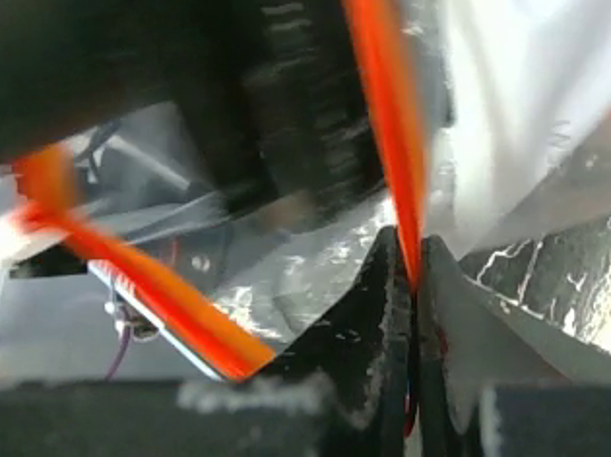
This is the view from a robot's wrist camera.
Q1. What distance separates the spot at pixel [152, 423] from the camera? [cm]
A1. 3.6 cm.

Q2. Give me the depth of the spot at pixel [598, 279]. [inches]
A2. 15.0 in.

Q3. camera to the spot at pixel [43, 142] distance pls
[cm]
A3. 13.9 cm.

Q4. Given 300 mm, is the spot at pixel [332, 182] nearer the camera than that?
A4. Yes.

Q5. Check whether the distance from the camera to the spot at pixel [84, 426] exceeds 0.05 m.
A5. No.

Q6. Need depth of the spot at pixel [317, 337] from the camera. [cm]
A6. 9.3 cm.

